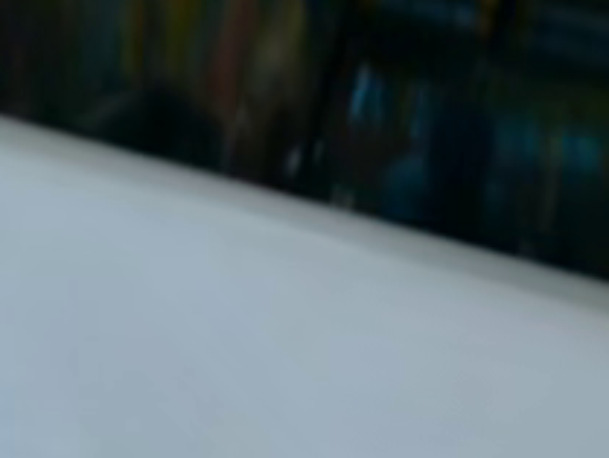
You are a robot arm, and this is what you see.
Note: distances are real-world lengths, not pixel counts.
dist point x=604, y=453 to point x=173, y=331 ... 12.4 in
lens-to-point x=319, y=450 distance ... 26.5 in
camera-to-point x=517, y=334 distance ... 25.6 in
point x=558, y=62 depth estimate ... 31.9 in
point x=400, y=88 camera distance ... 33.0 in
